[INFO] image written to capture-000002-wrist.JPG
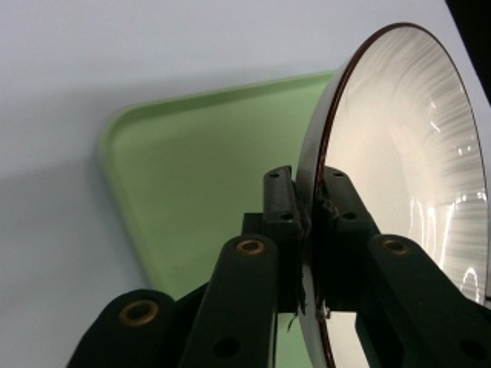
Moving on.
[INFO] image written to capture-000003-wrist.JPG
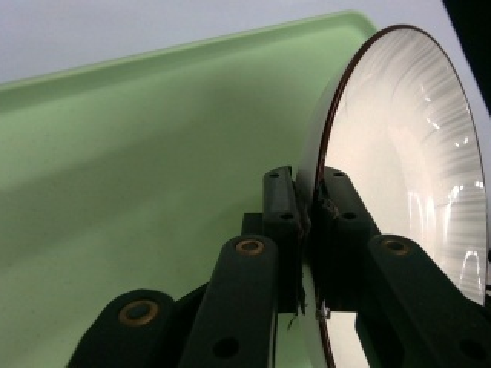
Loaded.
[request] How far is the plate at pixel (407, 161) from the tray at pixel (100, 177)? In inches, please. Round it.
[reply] 7 in.
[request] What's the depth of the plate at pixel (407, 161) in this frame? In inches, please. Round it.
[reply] 8 in.
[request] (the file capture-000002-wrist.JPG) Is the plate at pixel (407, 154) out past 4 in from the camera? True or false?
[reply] True.
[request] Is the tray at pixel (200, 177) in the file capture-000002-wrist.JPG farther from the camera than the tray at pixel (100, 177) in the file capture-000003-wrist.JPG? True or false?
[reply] True.
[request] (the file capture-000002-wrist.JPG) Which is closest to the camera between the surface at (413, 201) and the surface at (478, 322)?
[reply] The surface at (478, 322).
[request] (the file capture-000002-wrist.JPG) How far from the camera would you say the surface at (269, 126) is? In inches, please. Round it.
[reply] 11 in.
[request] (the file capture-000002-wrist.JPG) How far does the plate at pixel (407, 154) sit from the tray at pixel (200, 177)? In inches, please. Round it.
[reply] 5 in.
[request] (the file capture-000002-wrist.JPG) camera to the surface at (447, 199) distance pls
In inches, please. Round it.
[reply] 8 in.
